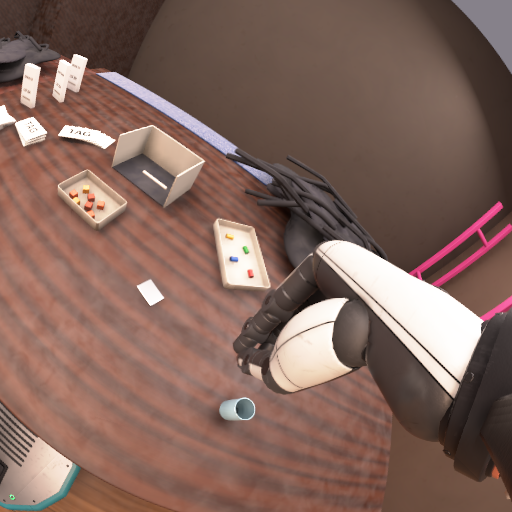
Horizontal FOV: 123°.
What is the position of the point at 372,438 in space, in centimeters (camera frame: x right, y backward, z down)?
(30.6, -44.0, 47.9)

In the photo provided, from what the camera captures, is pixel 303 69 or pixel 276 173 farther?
pixel 303 69

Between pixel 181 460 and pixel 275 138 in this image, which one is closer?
pixel 181 460

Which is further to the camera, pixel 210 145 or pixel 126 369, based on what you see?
pixel 210 145

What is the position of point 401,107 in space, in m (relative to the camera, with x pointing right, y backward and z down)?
(1.034, -1.234, -1.055)

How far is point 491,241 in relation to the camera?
125.0 centimetres

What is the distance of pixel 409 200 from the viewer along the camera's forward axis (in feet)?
5.304

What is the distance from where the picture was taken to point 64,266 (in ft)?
1.011

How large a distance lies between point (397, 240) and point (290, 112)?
1401 millimetres

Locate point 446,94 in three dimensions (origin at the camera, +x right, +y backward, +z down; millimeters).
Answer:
(1369, -1027, -1160)

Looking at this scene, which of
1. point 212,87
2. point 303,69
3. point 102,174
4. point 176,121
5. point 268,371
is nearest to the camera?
point 268,371

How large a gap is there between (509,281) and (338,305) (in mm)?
2118

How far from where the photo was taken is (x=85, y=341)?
0.893 ft

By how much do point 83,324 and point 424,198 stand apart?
2.147 m

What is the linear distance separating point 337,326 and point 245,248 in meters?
0.480

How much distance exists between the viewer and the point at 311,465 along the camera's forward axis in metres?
0.330

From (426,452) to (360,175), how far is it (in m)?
2.091

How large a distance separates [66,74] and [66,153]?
35.0 centimetres

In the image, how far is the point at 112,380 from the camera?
265 millimetres

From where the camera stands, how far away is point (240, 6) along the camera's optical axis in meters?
1.060

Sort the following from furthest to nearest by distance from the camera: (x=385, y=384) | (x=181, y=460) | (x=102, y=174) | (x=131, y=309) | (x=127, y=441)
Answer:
(x=102, y=174), (x=131, y=309), (x=181, y=460), (x=127, y=441), (x=385, y=384)

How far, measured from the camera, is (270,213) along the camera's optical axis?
0.761 meters

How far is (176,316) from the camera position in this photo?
0.388 metres
